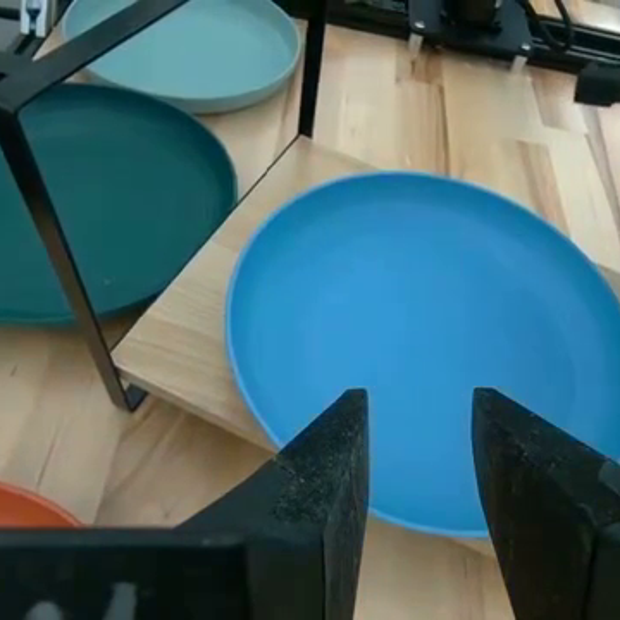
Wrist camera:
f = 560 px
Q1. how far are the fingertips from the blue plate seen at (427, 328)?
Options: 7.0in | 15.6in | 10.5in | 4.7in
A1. 7.0in

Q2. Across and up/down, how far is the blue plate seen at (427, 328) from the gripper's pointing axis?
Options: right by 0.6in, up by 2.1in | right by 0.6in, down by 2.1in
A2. right by 0.6in, down by 2.1in

